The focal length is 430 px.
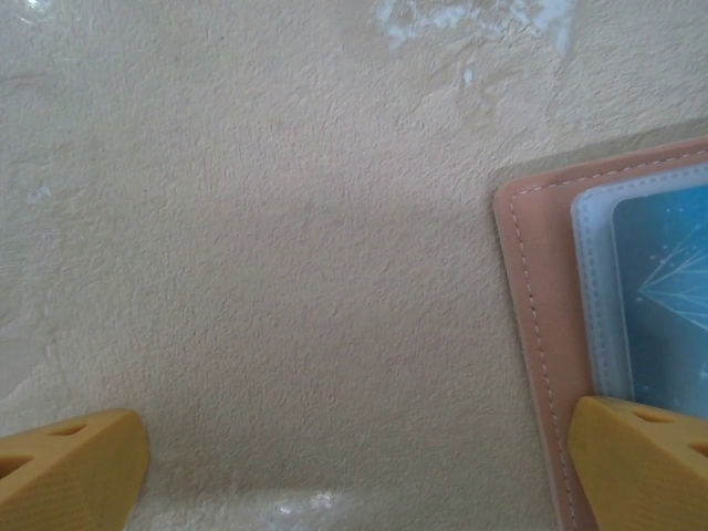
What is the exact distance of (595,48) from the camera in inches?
3.62

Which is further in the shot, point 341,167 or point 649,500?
point 341,167

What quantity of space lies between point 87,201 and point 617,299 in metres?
0.113

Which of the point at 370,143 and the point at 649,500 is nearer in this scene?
the point at 649,500

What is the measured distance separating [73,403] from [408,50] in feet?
0.350

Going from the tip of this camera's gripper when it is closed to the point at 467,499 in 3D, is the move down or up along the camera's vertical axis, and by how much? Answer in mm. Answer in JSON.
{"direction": "down", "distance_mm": 19}

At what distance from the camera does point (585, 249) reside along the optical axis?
0.087 meters

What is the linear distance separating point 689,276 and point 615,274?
1.4 centimetres

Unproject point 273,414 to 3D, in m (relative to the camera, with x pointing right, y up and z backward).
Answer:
(-0.017, -0.034, -0.095)

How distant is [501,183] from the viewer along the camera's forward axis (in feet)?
0.306

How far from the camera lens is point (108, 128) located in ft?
0.303

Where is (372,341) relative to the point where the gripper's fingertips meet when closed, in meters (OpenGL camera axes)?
(0.004, 0.017, -0.001)

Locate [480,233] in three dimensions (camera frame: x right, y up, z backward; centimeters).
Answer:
(2.8, 0.6, -9.4)

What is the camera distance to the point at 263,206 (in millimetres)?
93

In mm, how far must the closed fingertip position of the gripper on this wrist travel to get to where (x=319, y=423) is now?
8

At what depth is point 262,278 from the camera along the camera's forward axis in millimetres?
94

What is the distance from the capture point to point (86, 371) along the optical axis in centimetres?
9.5

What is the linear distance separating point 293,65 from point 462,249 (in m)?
0.054

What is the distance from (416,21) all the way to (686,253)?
0.238 ft

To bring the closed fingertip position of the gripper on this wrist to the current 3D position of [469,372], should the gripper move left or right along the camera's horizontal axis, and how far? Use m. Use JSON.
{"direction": "right", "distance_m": 0.026}

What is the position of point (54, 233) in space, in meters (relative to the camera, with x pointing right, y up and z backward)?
(-0.064, 0.006, -0.093)

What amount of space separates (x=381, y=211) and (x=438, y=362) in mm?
35

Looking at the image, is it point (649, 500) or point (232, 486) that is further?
point (232, 486)

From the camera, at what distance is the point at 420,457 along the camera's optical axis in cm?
9.6

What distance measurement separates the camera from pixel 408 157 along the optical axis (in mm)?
93
